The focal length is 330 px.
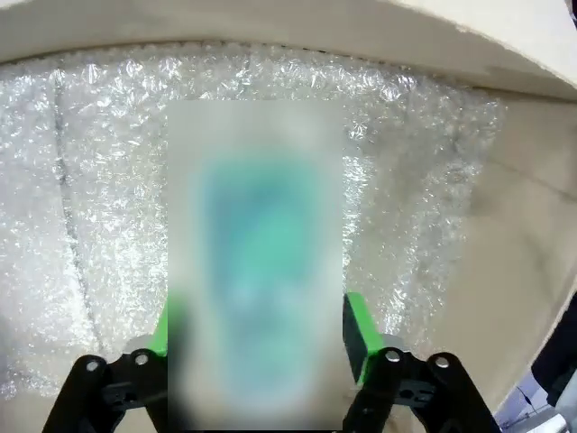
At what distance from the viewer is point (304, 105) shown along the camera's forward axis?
0.150 m

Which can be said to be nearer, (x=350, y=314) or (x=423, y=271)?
(x=350, y=314)

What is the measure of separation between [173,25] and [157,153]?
69 millimetres

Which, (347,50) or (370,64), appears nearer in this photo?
(347,50)

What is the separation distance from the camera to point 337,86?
0.491 ft

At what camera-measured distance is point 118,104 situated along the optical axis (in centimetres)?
13.5

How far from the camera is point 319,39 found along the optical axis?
111 millimetres

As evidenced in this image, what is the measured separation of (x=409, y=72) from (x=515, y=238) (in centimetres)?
9.7

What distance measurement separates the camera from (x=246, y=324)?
4.62 inches

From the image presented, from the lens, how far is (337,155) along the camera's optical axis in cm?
16.3

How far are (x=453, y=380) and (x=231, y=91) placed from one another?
147 mm

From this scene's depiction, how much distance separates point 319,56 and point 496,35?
9.4 centimetres

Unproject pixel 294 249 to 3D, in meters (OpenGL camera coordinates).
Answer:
(0.002, -0.009, -0.117)

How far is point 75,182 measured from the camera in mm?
146

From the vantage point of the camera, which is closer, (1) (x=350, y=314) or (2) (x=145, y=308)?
(1) (x=350, y=314)

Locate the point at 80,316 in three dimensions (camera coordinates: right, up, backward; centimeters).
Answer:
(-13.7, -6.1, -17.8)

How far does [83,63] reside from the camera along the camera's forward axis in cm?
12.2
